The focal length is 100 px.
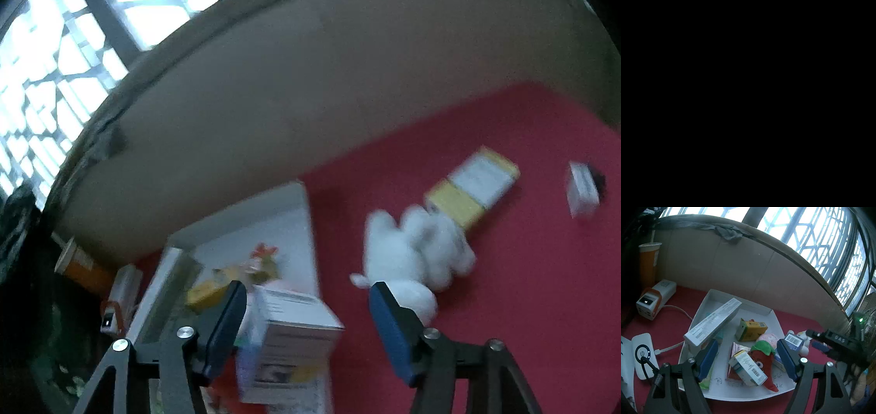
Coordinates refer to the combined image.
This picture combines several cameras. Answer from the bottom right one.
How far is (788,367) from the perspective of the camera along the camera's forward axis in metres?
0.072

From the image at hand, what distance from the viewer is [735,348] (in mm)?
220

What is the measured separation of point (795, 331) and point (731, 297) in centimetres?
32.5

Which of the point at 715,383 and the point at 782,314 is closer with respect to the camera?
the point at 715,383

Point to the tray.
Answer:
[776, 316]

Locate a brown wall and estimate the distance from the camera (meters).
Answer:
[732,267], 0.324 meters

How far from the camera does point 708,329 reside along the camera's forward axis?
0.504 feet

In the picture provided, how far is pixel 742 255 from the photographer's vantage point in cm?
30.1

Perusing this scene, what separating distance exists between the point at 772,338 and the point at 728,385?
16.1 cm

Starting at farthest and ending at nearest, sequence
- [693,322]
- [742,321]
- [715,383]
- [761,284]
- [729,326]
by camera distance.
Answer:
[761,284]
[729,326]
[742,321]
[693,322]
[715,383]

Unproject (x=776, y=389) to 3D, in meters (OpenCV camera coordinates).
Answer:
(0.062, 0.163, 0.158)

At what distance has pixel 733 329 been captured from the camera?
276 millimetres

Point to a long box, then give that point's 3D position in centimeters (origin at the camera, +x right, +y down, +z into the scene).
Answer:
[713,323], at (-6.1, 1.6, 16.8)

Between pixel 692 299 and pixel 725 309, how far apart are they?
0.163 m

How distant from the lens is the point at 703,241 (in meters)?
0.236

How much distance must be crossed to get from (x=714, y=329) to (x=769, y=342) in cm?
14.2

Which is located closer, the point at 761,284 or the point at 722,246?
the point at 722,246

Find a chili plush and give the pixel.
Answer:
(765, 360)

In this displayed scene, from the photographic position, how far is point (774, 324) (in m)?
0.352

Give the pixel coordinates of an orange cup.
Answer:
[648,260]

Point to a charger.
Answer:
(655, 298)

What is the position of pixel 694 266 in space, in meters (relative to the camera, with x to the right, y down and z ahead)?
(-0.191, -0.170, 0.285)

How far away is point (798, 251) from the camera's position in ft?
1.727
